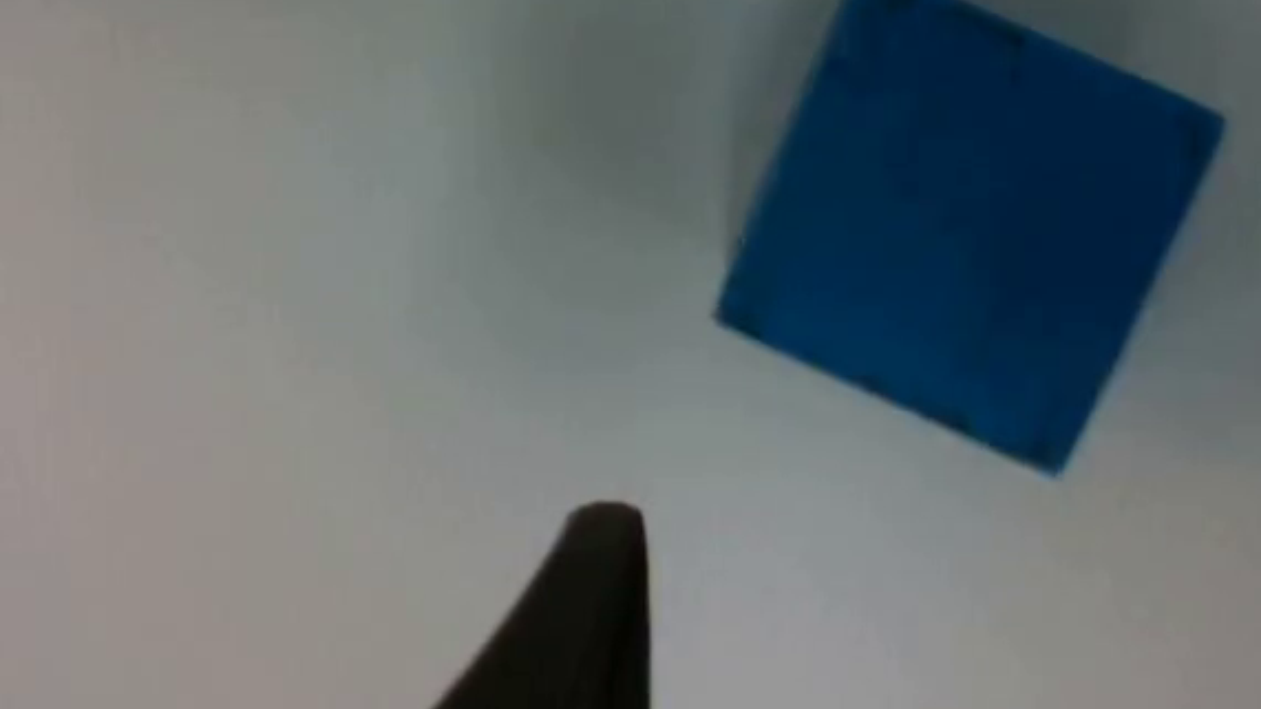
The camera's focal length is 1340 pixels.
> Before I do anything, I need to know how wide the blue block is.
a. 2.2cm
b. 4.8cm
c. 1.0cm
b.
